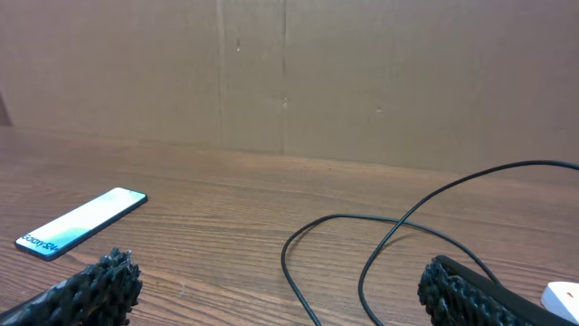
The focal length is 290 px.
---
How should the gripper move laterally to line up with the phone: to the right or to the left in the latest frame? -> left
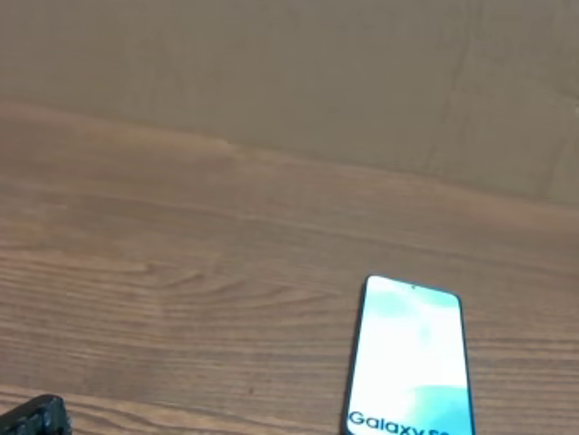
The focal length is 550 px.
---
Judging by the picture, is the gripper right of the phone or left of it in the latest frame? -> left
